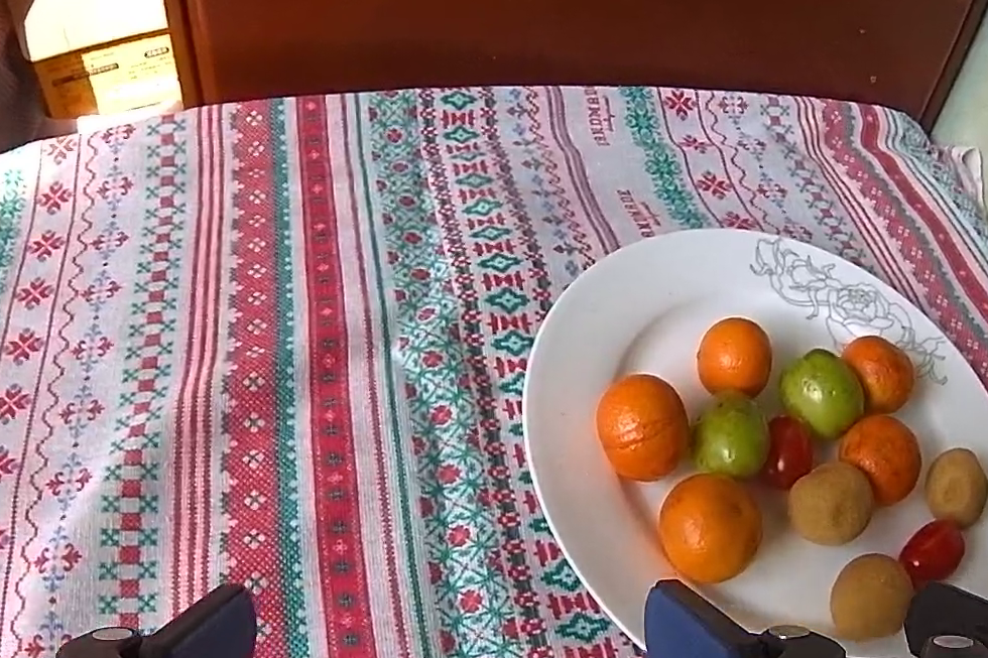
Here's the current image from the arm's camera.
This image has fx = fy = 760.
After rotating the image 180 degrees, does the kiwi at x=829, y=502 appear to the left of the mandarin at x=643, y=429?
yes
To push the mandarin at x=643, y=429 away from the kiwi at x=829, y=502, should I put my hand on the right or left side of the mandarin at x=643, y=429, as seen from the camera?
right
